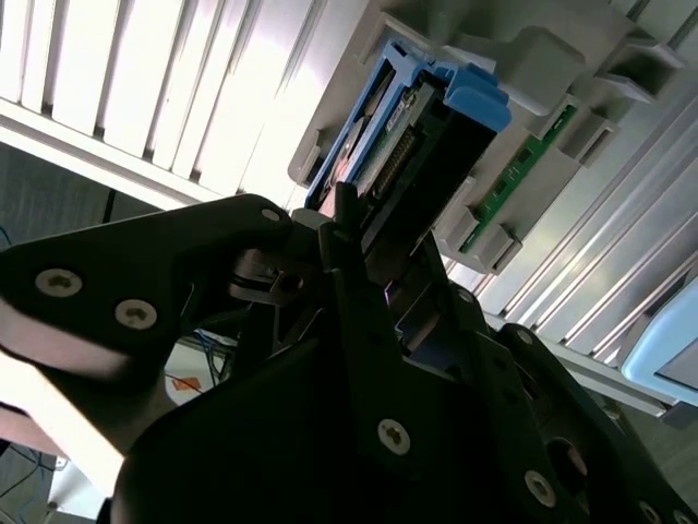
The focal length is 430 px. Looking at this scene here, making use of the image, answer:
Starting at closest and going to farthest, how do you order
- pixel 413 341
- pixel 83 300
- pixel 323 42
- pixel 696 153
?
pixel 83 300, pixel 413 341, pixel 323 42, pixel 696 153

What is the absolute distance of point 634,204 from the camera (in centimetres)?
37.0

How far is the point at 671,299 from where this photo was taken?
0.38 m

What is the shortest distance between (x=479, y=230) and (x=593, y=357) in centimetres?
23.3

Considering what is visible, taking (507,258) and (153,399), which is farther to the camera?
(507,258)

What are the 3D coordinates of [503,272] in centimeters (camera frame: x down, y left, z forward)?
(1.2, -14.6, 40.5)

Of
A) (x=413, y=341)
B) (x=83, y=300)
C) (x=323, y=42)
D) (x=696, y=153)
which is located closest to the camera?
(x=83, y=300)

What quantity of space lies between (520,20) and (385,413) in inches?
12.42

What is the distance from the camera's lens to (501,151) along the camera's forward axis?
0.34m

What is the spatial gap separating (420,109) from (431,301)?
0.195ft

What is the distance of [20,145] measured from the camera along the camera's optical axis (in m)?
0.34

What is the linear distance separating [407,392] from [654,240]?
413 millimetres

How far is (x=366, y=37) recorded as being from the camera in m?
0.30

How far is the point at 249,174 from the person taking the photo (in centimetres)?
35.9

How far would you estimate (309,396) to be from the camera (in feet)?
0.24

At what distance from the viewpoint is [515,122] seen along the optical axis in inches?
12.95

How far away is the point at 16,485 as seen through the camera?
1809mm

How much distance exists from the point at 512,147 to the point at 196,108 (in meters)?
0.25

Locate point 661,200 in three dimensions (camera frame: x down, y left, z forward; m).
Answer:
(-0.051, -0.270, 0.368)

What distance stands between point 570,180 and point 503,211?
0.198 ft

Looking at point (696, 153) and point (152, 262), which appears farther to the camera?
point (696, 153)

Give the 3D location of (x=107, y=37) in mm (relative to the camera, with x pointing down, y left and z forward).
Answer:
(-159, 173, 306)
